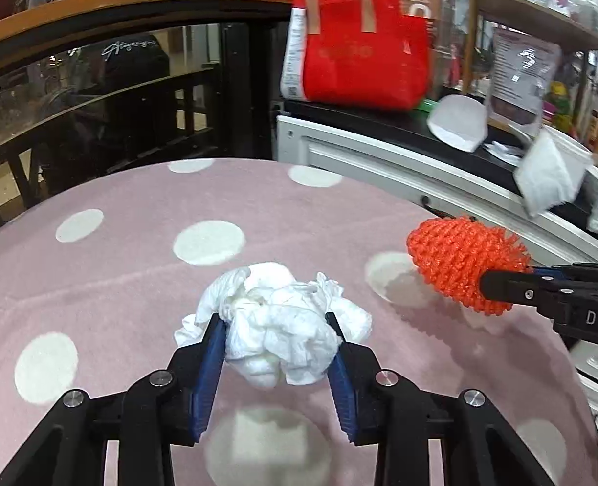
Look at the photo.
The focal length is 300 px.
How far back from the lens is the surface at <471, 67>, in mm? 444 mm
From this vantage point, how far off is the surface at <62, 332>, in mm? 186 mm
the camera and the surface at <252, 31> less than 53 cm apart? no
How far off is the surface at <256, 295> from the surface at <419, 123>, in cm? 52.4 cm
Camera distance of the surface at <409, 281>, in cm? 25.3 cm
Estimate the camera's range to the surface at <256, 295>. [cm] 11.7 cm
